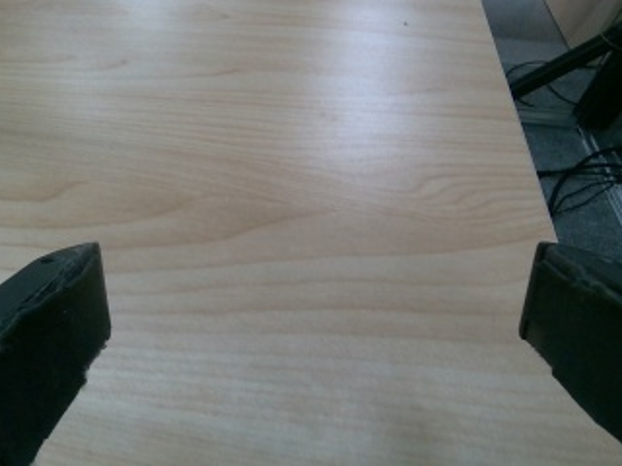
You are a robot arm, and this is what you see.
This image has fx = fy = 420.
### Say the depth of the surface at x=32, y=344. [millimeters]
Roughly 60 mm

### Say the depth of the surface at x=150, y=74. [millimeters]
Roughly 228 mm

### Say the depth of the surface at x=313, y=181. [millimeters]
Roughly 184 mm

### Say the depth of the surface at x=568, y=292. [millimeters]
Roughly 78 mm

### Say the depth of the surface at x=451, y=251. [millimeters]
Roughly 166 mm

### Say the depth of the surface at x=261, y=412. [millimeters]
Roughly 124 mm

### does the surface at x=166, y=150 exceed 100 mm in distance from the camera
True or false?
True

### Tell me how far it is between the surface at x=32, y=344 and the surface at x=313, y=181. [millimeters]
Roughly 137 mm

